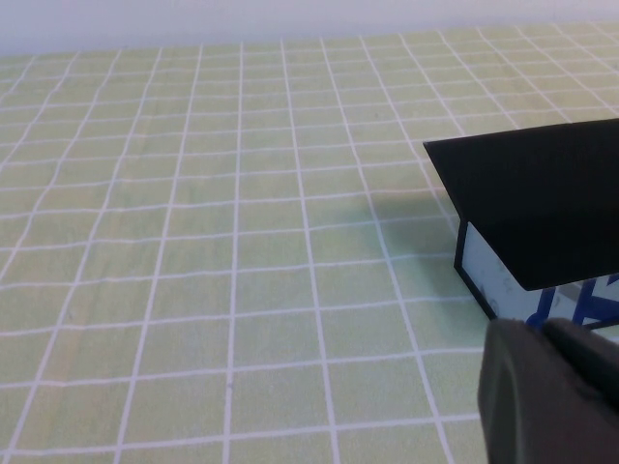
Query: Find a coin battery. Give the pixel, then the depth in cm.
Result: Coin battery not found.
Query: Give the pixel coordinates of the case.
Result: (527,208)
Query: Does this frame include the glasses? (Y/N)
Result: N.
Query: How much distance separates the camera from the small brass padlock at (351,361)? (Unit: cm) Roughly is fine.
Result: Can't see any small brass padlock.
